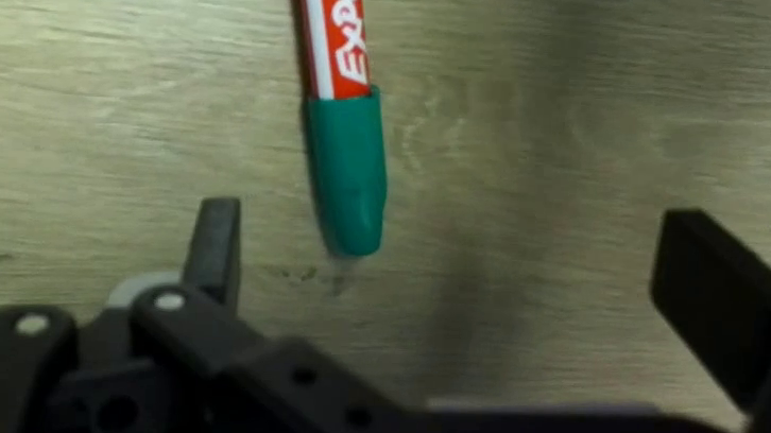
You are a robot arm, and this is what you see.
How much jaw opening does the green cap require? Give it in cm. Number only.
2.1
